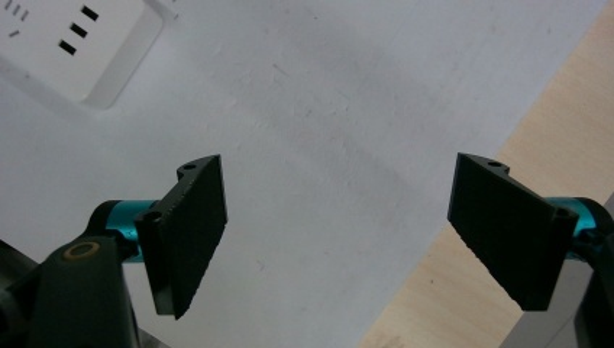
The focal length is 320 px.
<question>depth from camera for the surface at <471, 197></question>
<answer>approx. 96 mm</answer>
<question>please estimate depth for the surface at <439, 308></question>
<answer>approx. 276 mm</answer>
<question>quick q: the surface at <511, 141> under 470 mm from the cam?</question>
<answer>yes</answer>
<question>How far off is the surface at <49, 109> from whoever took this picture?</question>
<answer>approx. 245 mm</answer>
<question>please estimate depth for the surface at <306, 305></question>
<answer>approx. 259 mm</answer>
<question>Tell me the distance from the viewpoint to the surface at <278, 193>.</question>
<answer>approx. 253 mm</answer>
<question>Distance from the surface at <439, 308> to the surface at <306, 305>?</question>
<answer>approx. 119 mm</answer>
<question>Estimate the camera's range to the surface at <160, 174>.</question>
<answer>approx. 250 mm</answer>
